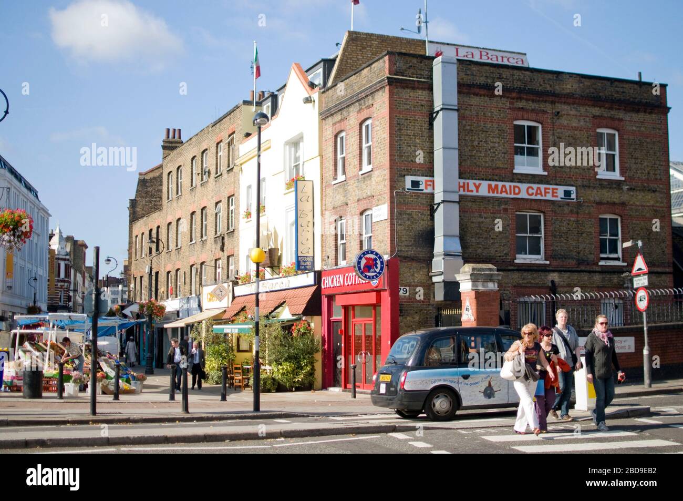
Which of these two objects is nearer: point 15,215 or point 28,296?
point 15,215

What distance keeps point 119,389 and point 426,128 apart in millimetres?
12477

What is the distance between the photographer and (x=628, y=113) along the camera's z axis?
26.8 metres

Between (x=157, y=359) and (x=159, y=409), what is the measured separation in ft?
107

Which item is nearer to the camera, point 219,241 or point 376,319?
point 376,319

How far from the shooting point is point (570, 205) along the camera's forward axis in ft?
84.8

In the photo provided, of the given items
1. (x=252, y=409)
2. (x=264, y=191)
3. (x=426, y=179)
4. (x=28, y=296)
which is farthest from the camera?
(x=28, y=296)

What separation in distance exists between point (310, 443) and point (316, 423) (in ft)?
10.8

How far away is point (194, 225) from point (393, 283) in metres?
23.3

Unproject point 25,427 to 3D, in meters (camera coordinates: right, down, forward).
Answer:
(-6.13, 3.43, 15.38)

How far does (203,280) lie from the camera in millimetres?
42656

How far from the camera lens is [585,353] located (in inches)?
523

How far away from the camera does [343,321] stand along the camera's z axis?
1048 inches

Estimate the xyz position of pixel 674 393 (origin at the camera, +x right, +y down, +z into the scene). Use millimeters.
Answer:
(8670, 3722, 20656)

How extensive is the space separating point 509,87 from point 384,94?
4161 mm

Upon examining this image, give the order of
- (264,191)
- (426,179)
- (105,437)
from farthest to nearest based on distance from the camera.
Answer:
(264,191) → (426,179) → (105,437)

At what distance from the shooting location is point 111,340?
38031mm

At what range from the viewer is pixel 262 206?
34.1 metres

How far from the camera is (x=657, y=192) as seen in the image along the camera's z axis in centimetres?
2719

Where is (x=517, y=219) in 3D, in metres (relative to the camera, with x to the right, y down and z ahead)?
(5.62, -0.99, 25.34)

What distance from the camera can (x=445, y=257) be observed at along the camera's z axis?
76.8 ft

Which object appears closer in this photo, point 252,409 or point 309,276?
point 252,409

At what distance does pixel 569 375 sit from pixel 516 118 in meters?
13.0
